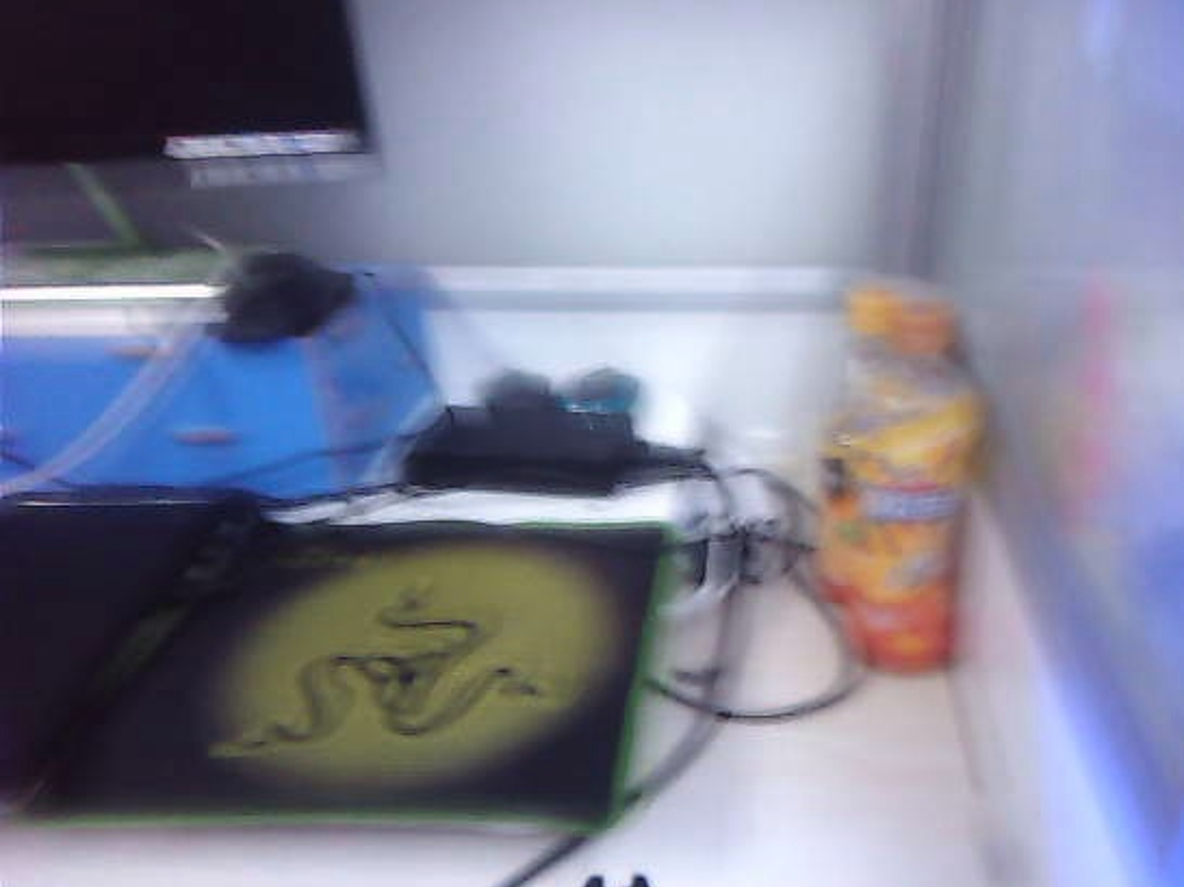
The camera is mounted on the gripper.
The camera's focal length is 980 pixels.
The object referred to as the bottle at pixel 903,428 is roughly 23 cm long.
